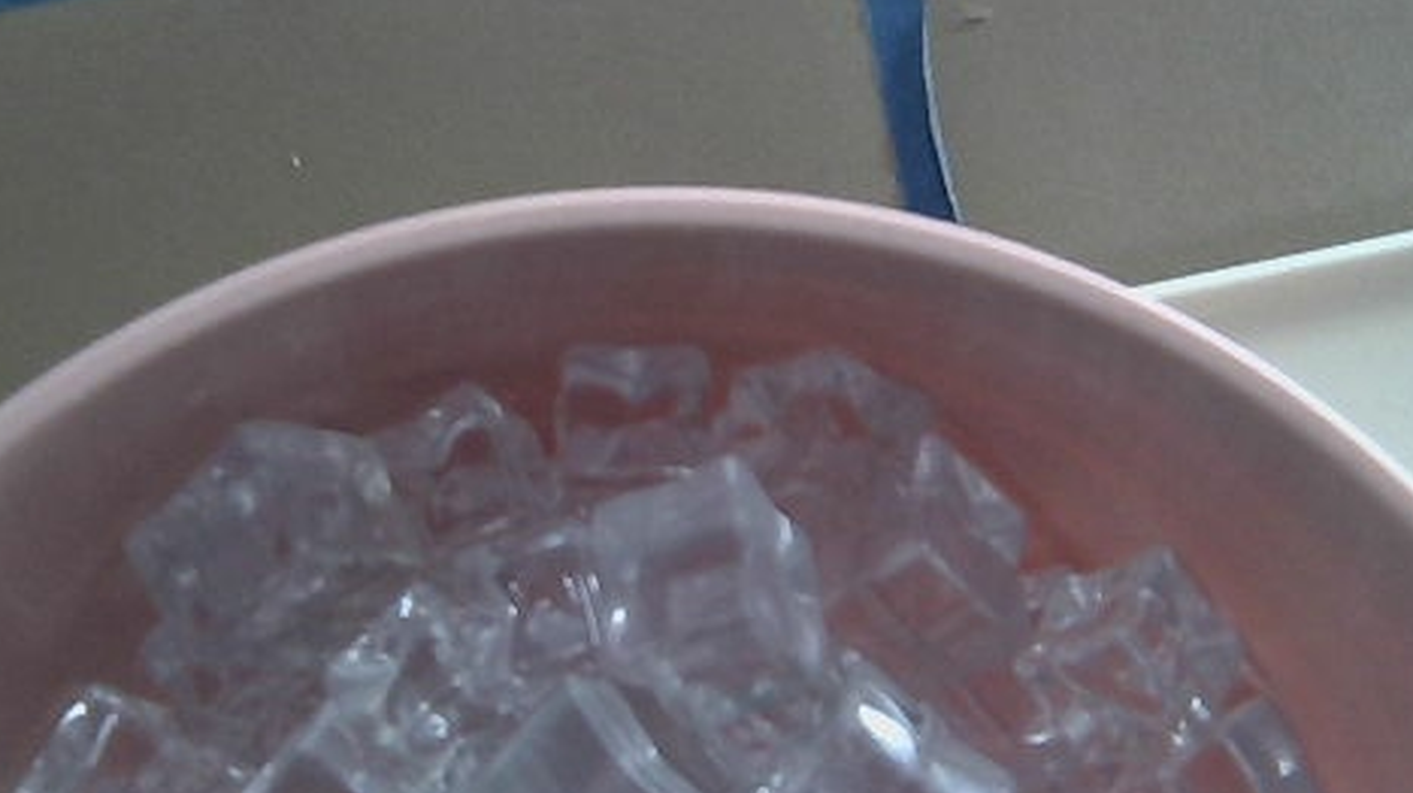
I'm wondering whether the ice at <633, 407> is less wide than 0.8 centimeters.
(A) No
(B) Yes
A
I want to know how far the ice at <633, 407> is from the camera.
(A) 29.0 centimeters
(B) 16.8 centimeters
B
